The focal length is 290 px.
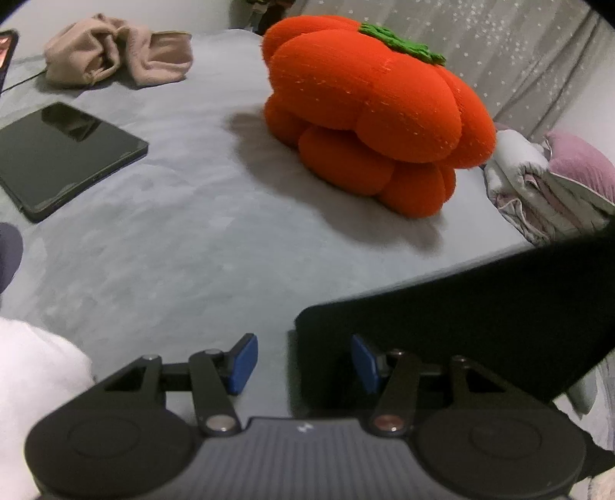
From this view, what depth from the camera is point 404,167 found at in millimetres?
371

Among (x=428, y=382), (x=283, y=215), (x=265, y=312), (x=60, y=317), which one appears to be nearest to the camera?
(x=428, y=382)

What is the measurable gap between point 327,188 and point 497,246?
48.0cm

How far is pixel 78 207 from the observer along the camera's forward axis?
204 mm

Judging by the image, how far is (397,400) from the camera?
0.072m

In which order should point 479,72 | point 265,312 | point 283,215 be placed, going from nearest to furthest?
point 265,312, point 283,215, point 479,72

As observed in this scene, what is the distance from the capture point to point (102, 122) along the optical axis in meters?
0.277

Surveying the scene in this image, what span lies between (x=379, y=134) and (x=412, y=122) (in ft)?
0.131

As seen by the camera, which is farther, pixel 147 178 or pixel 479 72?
pixel 479 72

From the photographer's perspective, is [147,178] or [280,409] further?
[147,178]

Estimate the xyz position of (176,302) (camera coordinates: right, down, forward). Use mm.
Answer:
(-96, 22, 198)

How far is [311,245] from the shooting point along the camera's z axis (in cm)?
29.7

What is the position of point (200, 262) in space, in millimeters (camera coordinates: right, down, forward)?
(-87, -8, 229)

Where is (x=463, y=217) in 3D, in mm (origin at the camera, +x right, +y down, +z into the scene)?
(362, -126, 580)

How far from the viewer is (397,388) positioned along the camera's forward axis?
7.8 cm

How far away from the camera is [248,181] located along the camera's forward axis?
323 mm

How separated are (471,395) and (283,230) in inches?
9.86

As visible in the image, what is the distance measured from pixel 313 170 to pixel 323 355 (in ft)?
0.932

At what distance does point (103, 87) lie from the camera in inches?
13.69

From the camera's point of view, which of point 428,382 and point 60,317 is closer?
point 428,382

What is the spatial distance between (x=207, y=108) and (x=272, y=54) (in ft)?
0.517

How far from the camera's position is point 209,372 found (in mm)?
87

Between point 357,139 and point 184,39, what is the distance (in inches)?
17.47
